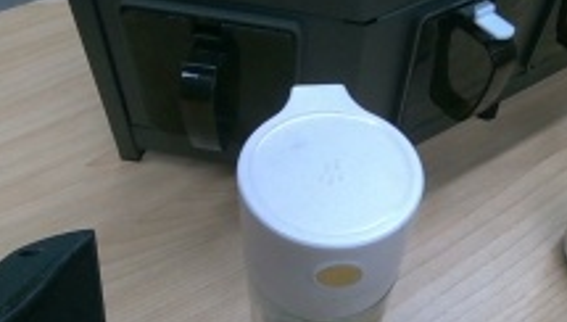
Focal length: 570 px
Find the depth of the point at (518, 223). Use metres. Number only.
0.36
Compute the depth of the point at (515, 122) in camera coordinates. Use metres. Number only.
0.43
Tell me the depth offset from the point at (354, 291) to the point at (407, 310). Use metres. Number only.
0.12
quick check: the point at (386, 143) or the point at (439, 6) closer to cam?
point at (386, 143)
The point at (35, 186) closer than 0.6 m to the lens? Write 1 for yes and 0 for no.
1
